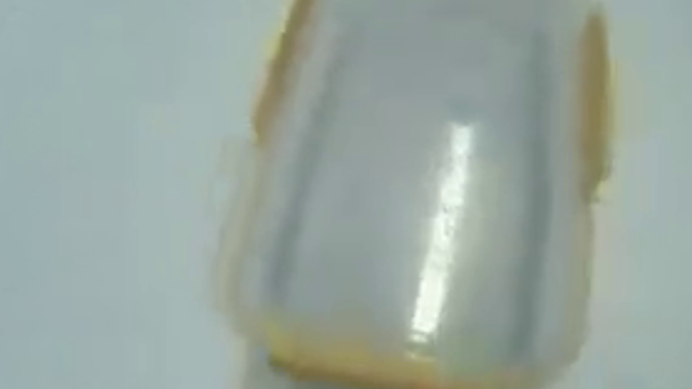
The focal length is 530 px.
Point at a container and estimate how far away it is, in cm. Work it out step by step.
Pixel: (432, 117)
Edge pixels: (255, 124), (603, 175)
Size in the image = √((603 − 255)² + (175 − 124)²) = 352 px
True size ≈ 16.6 cm
Depth = focal length × true size / size in the image = 530 × 16.6 / 352 = 25.0 cm
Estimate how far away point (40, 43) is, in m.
0.278
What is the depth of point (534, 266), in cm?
21.5
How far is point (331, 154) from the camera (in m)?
0.238
